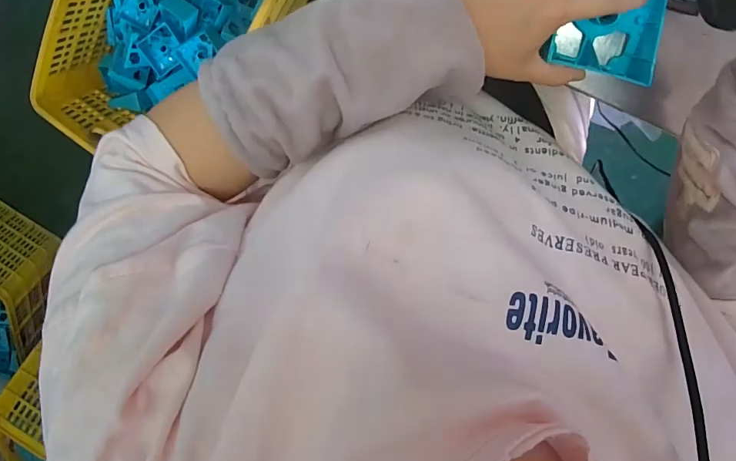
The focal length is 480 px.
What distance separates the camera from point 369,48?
0.247 meters

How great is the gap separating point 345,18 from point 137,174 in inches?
5.88

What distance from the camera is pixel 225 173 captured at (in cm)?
27.4

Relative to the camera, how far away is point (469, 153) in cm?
26.3

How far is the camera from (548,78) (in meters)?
0.291

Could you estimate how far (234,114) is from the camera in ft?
0.842

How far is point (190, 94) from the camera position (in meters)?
0.283

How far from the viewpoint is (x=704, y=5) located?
0.188m

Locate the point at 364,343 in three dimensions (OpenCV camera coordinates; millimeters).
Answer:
(-2, 40, 165)

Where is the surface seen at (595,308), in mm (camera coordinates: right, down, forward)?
(105, 41, 206)

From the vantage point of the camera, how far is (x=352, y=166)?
0.253 metres

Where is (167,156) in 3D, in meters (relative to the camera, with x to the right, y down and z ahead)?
(-0.118, -0.037, 0.257)

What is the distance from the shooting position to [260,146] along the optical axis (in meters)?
0.267
